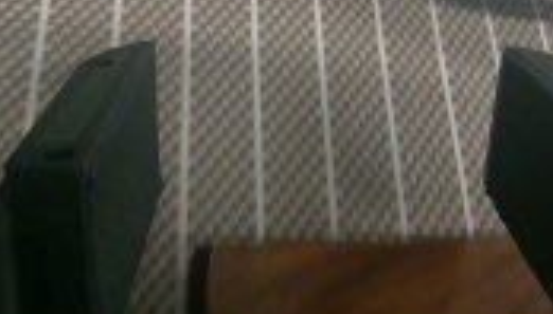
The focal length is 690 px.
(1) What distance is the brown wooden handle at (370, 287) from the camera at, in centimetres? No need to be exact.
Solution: approx. 10 centimetres
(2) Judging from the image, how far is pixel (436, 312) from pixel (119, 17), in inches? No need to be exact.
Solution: approx. 3 inches
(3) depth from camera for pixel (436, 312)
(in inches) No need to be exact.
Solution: approx. 4 inches
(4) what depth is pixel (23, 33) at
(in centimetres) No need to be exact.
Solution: approx. 12 centimetres
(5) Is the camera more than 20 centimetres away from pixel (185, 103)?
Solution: no
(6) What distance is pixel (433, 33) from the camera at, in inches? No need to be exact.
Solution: approx. 6 inches
